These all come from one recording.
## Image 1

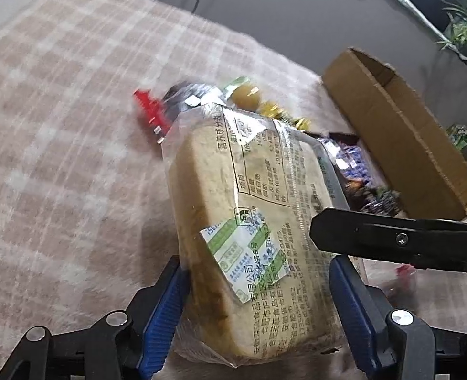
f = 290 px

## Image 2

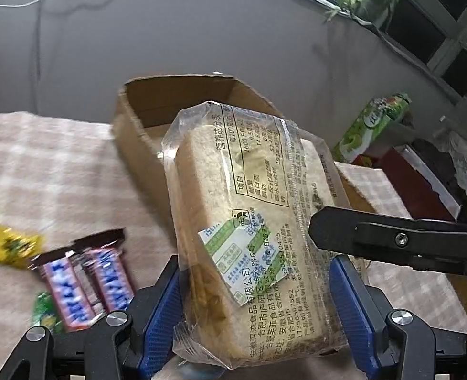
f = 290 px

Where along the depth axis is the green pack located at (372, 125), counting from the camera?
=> I'd say 835 mm.
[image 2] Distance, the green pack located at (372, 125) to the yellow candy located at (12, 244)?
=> ~928 mm
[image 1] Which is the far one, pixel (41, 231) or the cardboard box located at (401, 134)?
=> The more distant is the cardboard box located at (401, 134).
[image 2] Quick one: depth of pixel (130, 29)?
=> 537 mm, roughly.
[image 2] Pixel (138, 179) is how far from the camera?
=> 252 mm.
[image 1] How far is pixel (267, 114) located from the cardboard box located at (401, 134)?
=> Roughly 145 mm.
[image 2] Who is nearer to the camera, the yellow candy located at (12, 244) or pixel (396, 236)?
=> I'd say pixel (396, 236).
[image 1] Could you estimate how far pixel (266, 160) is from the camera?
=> It's 120 mm away.
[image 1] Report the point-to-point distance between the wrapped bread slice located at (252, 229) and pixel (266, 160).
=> Just about 32 mm.
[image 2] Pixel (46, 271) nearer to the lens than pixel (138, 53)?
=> yep
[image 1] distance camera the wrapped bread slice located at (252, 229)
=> I'd estimate 102 mm.
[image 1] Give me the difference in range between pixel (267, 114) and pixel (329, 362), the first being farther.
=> That's about 103 mm.
